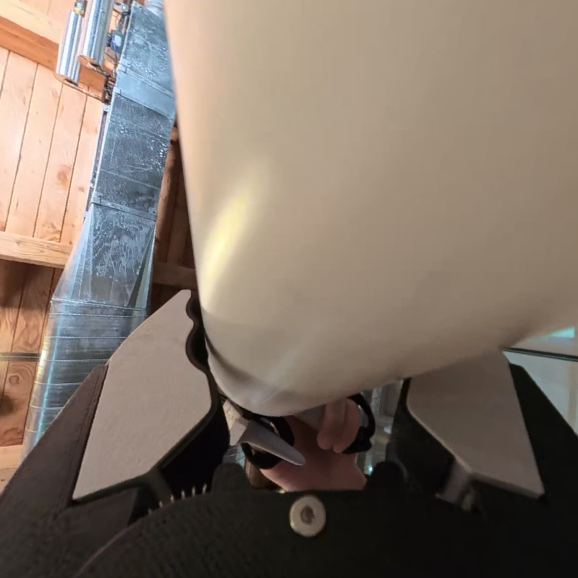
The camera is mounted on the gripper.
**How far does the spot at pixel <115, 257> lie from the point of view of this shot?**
~1.765 m

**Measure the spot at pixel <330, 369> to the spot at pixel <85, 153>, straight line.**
~2.719 m

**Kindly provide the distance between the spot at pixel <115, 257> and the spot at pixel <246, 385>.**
~1.899 m

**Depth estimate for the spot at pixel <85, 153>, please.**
~2.242 m

